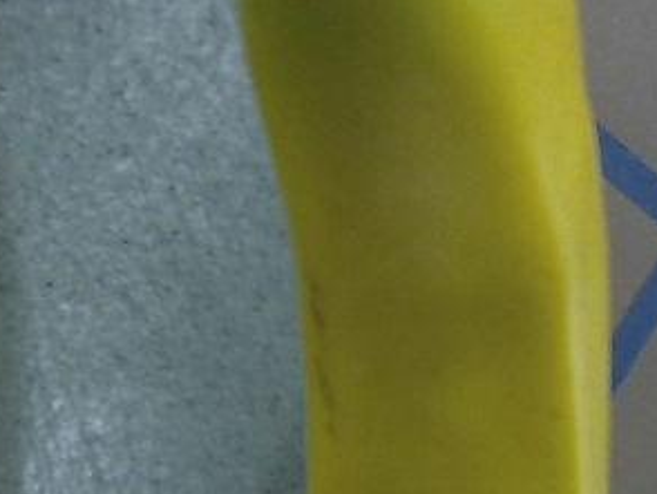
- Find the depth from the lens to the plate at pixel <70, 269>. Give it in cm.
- It's roughly 18.3 centimetres from the lens.
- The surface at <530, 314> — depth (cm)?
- 12.3 centimetres from the camera.
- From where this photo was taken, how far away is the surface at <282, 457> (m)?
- 0.189 metres, roughly.
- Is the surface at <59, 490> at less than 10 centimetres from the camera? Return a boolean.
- False
